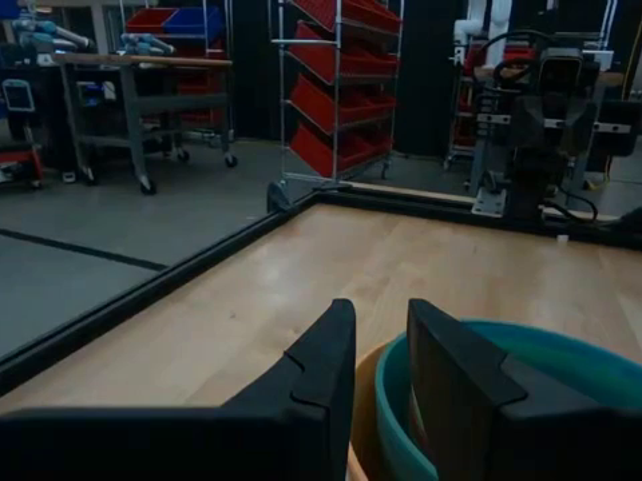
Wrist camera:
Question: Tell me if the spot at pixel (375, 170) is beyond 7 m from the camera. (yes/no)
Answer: no

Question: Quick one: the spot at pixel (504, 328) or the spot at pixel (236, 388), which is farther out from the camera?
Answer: the spot at pixel (236, 388)

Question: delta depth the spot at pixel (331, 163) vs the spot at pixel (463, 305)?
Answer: ~2.75 m

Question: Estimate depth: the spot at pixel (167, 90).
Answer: ~3.99 m

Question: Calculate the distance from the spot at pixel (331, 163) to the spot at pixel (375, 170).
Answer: ~0.94 m

